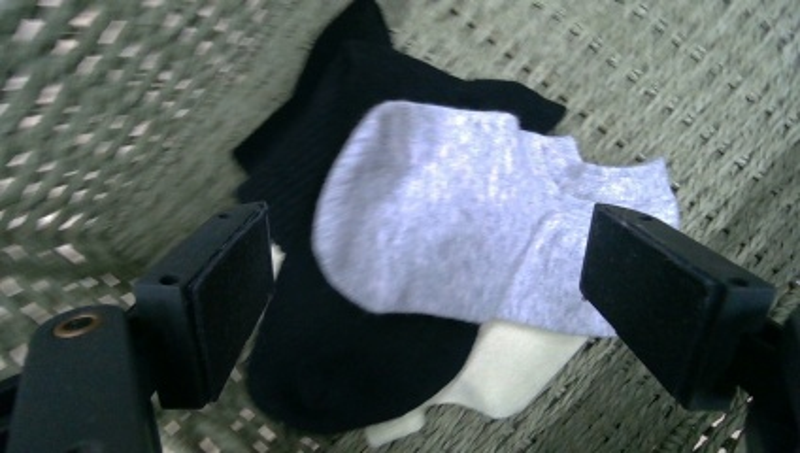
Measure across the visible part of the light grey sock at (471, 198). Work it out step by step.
Physical span ≈ 7.5 cm
Edges: (459, 317), (481, 113)
Span in the image = √((481 − 459)² + (317 − 113)²) = 205 px
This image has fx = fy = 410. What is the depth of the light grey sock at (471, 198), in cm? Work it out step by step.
Distance from the camera = focal length × physical span ÷ span in the image = 410 × 7.5 ÷ 205 = 15.0 cm
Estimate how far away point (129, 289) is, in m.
0.169
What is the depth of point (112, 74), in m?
0.139
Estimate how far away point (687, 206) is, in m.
0.174
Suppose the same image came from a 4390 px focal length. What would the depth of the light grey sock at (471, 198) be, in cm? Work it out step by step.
Distance from the camera = focal length × physical span ÷ span in the image = 4390 × 7.5 ÷ 205 = 160.6 cm
